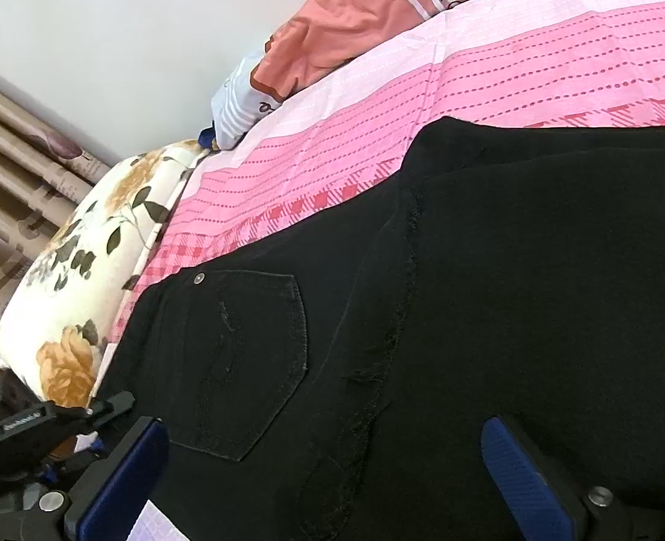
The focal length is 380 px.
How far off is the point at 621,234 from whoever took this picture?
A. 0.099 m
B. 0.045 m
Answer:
A
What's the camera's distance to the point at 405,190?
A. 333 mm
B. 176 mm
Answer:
B
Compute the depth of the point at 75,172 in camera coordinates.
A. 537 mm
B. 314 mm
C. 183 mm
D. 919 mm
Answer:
D
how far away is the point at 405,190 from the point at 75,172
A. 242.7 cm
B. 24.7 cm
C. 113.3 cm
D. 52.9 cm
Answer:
C
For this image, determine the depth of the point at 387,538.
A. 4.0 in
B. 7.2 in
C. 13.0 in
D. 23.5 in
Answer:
A
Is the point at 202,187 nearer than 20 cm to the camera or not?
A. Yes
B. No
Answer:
B
